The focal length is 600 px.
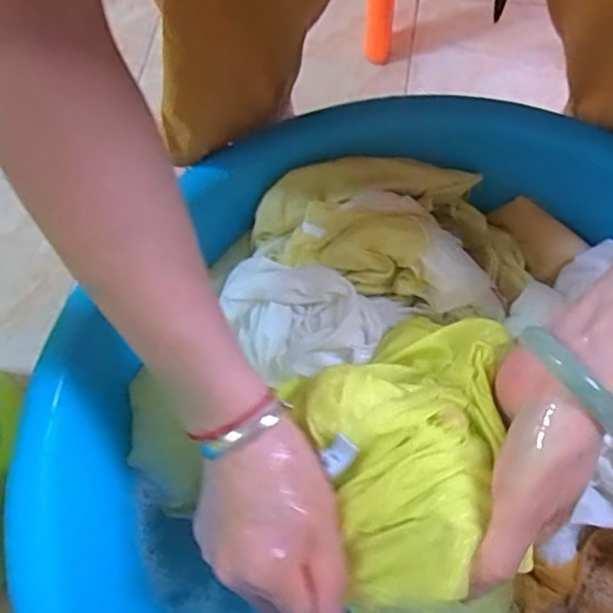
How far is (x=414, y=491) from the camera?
0.292 meters

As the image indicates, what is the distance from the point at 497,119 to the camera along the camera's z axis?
44.7 centimetres

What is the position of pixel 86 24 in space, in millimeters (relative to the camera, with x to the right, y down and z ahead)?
(-94, -122, 279)

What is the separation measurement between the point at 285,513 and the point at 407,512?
6.6cm

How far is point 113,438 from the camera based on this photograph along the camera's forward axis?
0.425m

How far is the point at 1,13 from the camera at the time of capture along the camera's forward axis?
9.85 inches

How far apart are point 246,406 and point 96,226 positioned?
0.115 meters

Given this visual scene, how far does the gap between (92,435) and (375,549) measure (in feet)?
0.682

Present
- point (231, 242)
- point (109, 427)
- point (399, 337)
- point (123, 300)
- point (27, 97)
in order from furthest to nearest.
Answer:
1. point (231, 242)
2. point (109, 427)
3. point (399, 337)
4. point (123, 300)
5. point (27, 97)

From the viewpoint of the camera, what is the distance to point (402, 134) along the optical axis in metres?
0.460

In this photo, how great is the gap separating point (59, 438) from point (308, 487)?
0.167 meters

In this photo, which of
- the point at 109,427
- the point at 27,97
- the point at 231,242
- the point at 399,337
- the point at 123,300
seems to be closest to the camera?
the point at 27,97

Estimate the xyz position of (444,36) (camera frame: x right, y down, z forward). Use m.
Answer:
(0.158, -0.307, 0.680)

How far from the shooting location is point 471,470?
282 mm

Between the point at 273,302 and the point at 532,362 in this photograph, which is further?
the point at 273,302

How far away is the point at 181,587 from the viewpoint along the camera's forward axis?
0.423m

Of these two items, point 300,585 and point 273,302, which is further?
point 273,302

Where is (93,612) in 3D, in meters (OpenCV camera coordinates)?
(-0.127, 0.185, 0.370)

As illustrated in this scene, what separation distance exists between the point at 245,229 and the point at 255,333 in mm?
91

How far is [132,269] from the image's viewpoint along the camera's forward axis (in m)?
0.292

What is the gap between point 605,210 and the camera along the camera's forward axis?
42.8cm

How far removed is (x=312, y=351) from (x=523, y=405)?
16.1cm

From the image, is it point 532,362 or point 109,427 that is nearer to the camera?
point 532,362
